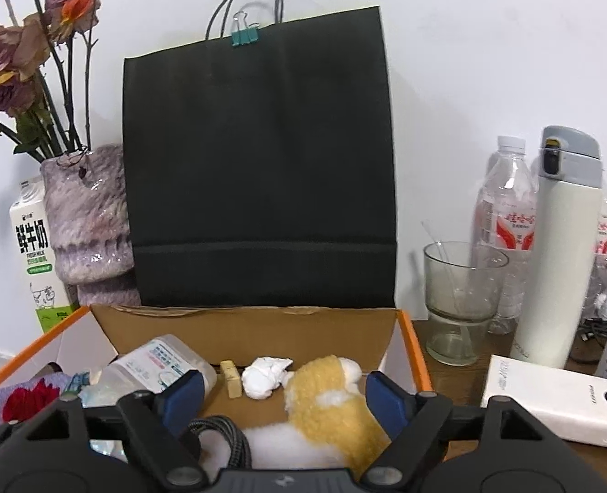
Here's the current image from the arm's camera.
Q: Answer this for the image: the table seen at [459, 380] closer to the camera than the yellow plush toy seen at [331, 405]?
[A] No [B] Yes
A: A
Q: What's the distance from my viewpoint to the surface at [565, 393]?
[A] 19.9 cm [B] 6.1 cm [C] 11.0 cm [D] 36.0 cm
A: A
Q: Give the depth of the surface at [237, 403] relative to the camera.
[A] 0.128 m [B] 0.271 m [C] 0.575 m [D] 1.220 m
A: B
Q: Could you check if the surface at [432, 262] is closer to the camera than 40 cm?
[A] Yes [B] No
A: A
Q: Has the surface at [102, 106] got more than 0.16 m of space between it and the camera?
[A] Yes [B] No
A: A
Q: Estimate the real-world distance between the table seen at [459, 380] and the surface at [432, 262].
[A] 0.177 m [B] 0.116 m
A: B
